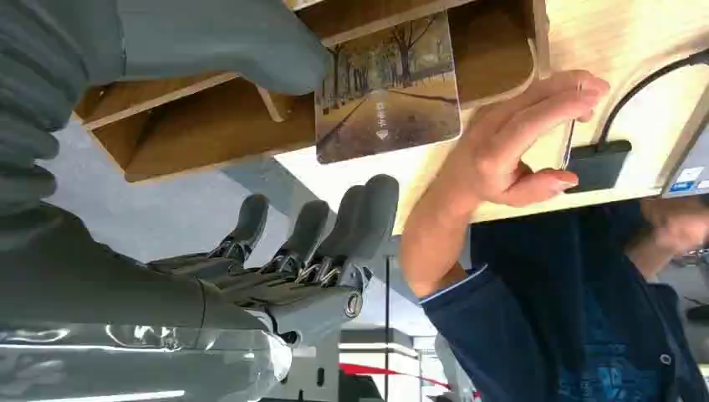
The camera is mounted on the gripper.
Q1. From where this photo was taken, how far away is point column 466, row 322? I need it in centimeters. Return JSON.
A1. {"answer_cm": 44.8}

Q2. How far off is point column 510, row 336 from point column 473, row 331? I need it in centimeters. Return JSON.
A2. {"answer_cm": 4.4}

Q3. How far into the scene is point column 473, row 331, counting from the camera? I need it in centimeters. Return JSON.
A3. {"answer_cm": 44.6}

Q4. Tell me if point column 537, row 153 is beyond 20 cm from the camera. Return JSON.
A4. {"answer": true}

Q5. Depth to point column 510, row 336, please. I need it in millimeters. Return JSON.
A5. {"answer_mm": 440}

